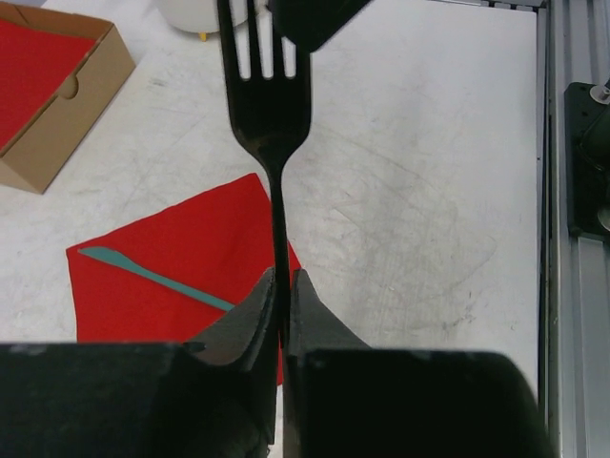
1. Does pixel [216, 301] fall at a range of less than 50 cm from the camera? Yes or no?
yes
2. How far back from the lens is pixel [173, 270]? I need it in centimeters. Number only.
34.7
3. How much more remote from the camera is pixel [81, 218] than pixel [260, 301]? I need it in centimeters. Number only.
27.5
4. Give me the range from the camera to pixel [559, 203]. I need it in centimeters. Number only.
35.9
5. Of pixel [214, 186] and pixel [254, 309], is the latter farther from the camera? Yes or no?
no
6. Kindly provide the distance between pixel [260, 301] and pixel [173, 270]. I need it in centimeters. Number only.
26.6
